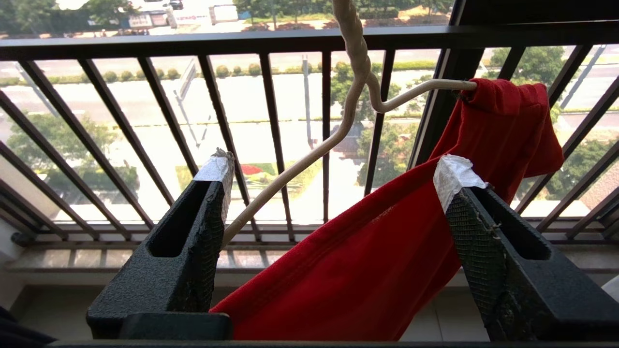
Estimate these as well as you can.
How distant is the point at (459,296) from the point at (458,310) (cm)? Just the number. 6
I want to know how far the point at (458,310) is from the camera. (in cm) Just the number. 128
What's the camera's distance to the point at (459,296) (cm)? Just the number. 131
